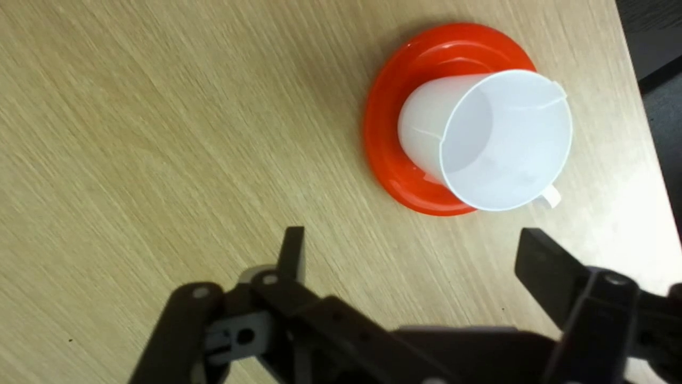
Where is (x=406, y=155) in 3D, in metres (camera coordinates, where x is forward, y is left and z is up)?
(0.277, -0.047, 0.027)

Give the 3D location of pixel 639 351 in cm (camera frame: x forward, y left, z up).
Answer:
(11.7, -8.9, -4.7)

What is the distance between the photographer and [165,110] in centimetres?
25.3

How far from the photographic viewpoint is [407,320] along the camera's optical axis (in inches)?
12.84

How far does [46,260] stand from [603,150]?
42.0 cm

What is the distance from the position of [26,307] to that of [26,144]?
117 millimetres

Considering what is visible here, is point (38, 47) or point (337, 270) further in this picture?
point (337, 270)

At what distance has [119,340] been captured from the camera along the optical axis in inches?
11.57

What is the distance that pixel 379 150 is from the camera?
0.27 metres

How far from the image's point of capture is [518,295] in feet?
1.10

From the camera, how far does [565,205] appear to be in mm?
318

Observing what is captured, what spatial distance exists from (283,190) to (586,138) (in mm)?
237

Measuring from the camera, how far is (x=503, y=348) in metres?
0.09

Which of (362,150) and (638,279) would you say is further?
(638,279)

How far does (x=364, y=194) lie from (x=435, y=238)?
0.229ft

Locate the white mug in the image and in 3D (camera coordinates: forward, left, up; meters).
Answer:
(506,141), at (0.250, -0.106, 0.034)

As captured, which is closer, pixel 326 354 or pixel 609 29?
pixel 326 354

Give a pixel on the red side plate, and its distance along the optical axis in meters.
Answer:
(380, 139), 0.267 meters

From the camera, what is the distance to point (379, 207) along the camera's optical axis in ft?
0.96
